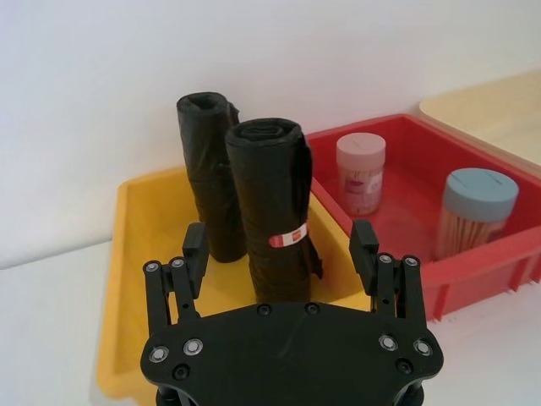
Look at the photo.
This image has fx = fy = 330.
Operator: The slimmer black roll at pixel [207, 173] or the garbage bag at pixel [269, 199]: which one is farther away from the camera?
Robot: slimmer black roll
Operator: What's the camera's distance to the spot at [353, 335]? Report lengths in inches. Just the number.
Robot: 4.2
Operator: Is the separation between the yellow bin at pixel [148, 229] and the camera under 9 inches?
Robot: No.
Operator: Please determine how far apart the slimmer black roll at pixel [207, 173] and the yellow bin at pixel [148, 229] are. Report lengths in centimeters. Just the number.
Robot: 14.0
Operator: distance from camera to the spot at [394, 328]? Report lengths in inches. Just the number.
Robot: 4.3
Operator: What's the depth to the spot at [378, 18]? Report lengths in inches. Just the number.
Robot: 15.1
